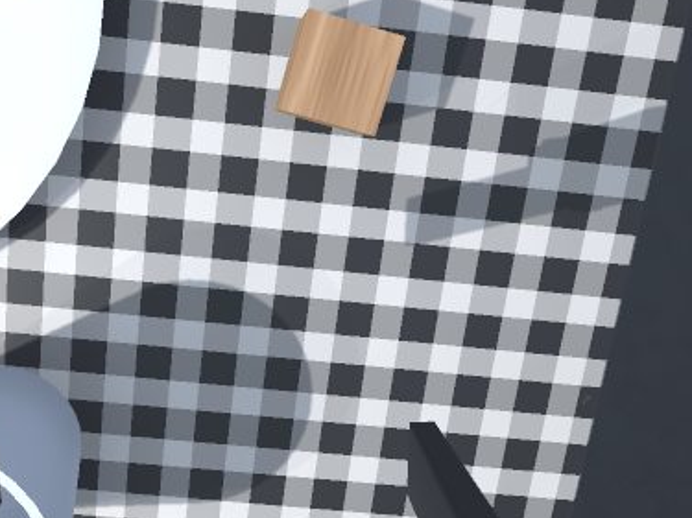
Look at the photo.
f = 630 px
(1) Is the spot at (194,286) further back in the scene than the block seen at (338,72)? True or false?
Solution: true
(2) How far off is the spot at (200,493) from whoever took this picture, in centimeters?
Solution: Close to 24.7 centimeters.
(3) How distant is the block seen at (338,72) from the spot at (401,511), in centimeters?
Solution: Straight line: 17.5 centimeters.
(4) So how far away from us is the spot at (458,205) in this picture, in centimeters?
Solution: Its depth is about 23.9 centimeters.
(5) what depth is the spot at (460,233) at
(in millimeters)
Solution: Roughly 241 millimeters.
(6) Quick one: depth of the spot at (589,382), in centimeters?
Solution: 26.3 centimeters or so.
